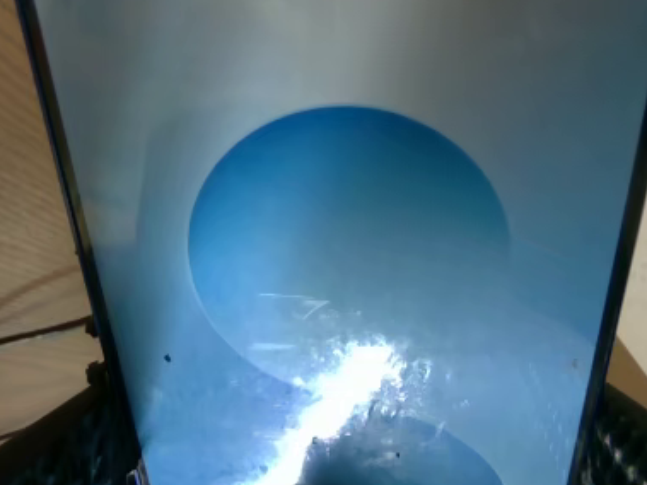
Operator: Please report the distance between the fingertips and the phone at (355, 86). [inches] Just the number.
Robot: 2.2
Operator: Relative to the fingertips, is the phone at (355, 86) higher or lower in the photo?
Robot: higher
